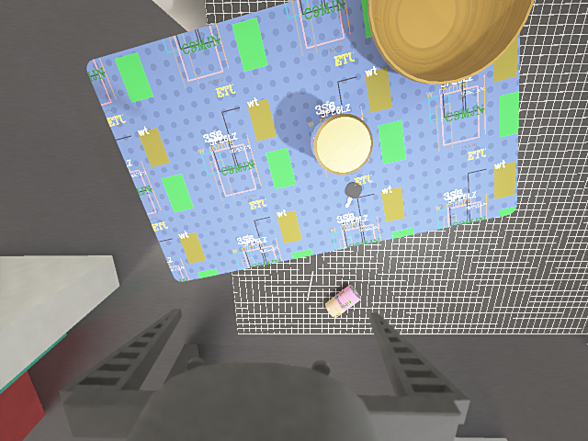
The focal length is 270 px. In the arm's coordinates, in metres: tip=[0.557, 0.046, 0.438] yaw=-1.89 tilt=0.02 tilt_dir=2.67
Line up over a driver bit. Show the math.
Driver bit: at (310, 285)
Where the gripper would land: (292, 181)
Offset right in the image ≈ 0.034 m
Offset up in the image ≈ -0.199 m
Image right, in the arm's axes = (cos(yaw), sin(yaw)) = (cos(-1.89), sin(-1.89)) = (-0.314, -0.949)
Image up, in the arm's axes = (-sin(yaw), cos(yaw)) = (0.949, -0.314)
Move = offset right × image right + offset up × image up = 0.034 × (-0.314, -0.949) + (-0.199) × (0.949, -0.314) = (-0.200, 0.030) m
New position = tip + move = (0.557, 0.046) + (-0.200, 0.030) = (0.357, 0.076) m
Length of the move = √((-0.200)² + 0.030²) = 0.202 m
Lined up before the move (within 0.02 m)? 0.202 ≥ 0.02, so no
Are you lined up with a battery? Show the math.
Battery: at (343, 301)
Where the gripper would land: (292, 181)
Offset right in the image ≈ 0.095 m
Offset up in the image ≈ -0.216 m
Image right, in the arm's axes = (cos(yaw), sin(yaw)) = (cos(-1.89), sin(-1.89)) = (-0.314, -0.949)
Image up, in the arm's axes = (-sin(yaw), cos(yaw)) = (0.949, -0.314)
Move = offset right × image right + offset up × image up = 0.095 × (-0.314, -0.949) + (-0.216) × (0.949, -0.314) = (-0.235, -0.022) m
New position = tip + move = (0.557, 0.046) + (-0.235, -0.022) = (0.322, 0.024) m
Length of the move = √((-0.235)² + (-0.022)²) = 0.236 m
Lined up (within 0.02 m)? 0.236 ≥ 0.02, so no
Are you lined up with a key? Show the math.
Key: at (352, 192)
Where the gripper would land: (292, 181)
Offset right in the image ≈ 0.101 m
Offset up in the image ≈ -0.016 m
Image right, in the arm's axes = (cos(yaw), sin(yaw)) = (cos(-1.89), sin(-1.89)) = (-0.314, -0.949)
Image up, in the arm's axes = (-sin(yaw), cos(yaw)) = (0.949, -0.314)
Move = offset right × image right + offset up × image up = 0.101 × (-0.314, -0.949) + (-0.016) × (0.949, -0.314) = (-0.047, -0.091) m
New position = tip + move = (0.557, 0.046) + (-0.047, -0.091) = (0.510, -0.045) m
Length of the move = √((-0.047)² + (-0.091)²) = 0.102 m
Lined up (within 0.02 m)? 0.102 ≥ 0.02, so no
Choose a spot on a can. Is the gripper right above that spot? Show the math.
Can: at (342, 143)
Where the gripper would land: (292, 181)
Offset right in the image ≈ 0.064 m
Offset up in the image ≈ 0.068 m
Image right, in the arm's axes = (cos(yaw), sin(yaw)) = (cos(-1.89), sin(-1.89)) = (-0.314, -0.949)
Image up, in the arm's axes = (-sin(yaw), cos(yaw)) = (0.949, -0.314)
Move = offset right × image right + offset up × image up = 0.064 × (-0.314, -0.949) + 0.068 × (0.949, -0.314) = (0.044, -0.082) m
New position = tip + move = (0.557, 0.046) + (0.044, -0.082) = (0.601, -0.036) m
Length of the move = √(0.044² + (-0.082)²) = 0.093 m
Lined up (within 0.02 m)? 0.093 ≥ 0.02, so no
